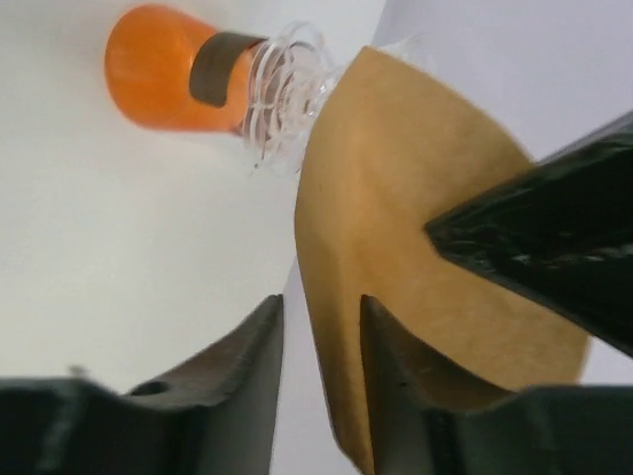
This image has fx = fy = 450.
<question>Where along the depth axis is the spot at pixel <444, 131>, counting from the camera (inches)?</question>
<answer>5.4 in</answer>
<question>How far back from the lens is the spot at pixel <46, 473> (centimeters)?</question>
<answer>3.0 cm</answer>
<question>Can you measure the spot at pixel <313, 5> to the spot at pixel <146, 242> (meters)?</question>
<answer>0.322 m</answer>
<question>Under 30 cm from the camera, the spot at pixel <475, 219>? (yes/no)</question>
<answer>yes</answer>
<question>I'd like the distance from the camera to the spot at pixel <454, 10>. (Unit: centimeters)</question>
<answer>65.1 cm</answer>
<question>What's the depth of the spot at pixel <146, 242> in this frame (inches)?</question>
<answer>15.6 in</answer>
